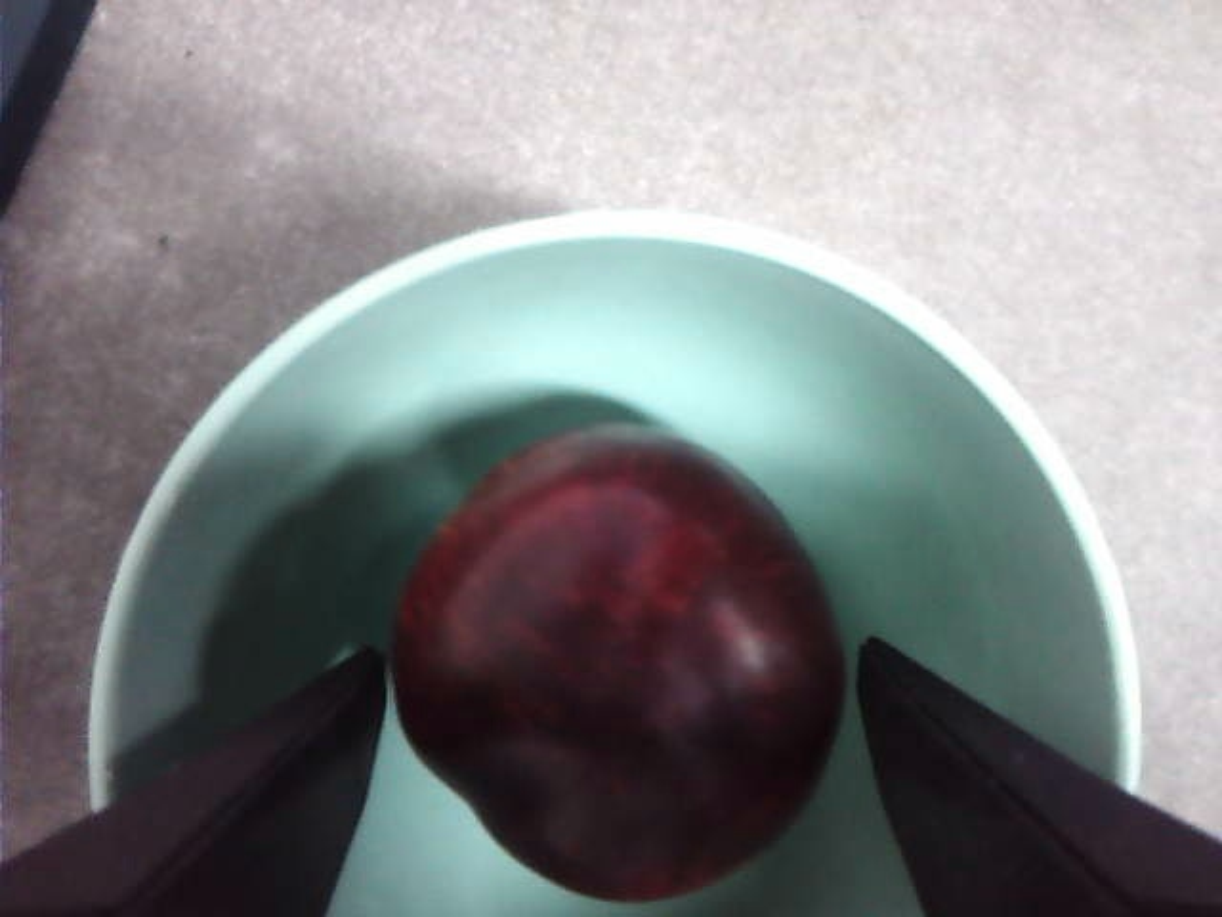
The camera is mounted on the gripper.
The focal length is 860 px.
Let's figure out how wide the plum is. No need to be exact.
Answer: ~57 mm
